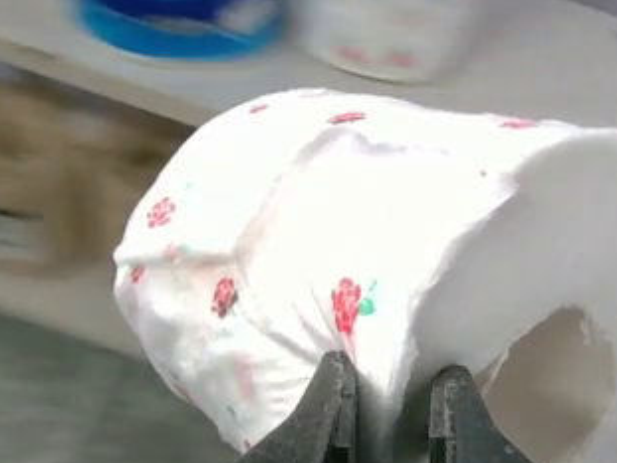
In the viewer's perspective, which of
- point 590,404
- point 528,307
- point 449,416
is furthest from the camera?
point 590,404

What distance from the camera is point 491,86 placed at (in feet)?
1.421

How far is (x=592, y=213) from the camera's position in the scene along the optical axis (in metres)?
0.147

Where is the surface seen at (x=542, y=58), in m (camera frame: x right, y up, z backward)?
(0.138, 0.102, -0.451)

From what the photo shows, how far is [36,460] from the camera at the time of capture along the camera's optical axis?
2.119 feet

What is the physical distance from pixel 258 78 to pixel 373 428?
1.112ft

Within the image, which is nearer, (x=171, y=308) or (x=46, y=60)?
(x=171, y=308)

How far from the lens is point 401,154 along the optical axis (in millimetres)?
155

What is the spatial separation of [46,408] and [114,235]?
0.168 metres

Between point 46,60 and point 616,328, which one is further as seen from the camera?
point 46,60

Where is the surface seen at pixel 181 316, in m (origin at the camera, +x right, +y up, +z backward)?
(-0.028, -0.020, -0.183)

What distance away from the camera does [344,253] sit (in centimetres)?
14.8

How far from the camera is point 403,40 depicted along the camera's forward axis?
416 mm

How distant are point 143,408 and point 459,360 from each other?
57.7cm

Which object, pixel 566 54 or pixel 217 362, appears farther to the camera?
pixel 566 54

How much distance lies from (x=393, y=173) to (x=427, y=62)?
0.961 feet

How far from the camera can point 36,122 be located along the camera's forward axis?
1.982 feet

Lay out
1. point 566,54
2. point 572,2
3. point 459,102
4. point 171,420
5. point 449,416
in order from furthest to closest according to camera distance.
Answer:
point 171,420 > point 572,2 > point 566,54 > point 459,102 > point 449,416

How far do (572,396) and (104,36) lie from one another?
1.065 feet

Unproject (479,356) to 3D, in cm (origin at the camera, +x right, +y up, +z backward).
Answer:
(3.1, -2.3, -14.0)

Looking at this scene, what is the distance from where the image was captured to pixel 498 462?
0.088m

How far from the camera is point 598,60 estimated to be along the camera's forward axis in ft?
1.491

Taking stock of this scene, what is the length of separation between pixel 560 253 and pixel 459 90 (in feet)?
0.978
